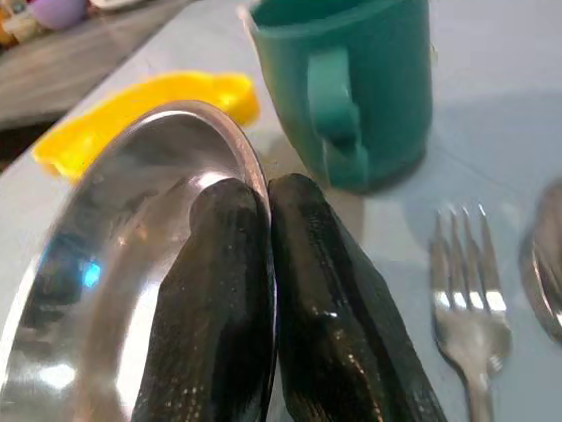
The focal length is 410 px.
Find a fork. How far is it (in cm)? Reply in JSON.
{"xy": [471, 312], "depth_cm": 13.8}
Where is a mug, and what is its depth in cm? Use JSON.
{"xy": [356, 71], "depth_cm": 14.6}
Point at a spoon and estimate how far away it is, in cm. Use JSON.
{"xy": [549, 272], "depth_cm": 14.0}
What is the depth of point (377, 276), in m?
0.067
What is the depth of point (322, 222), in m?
0.073
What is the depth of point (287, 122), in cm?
18.4
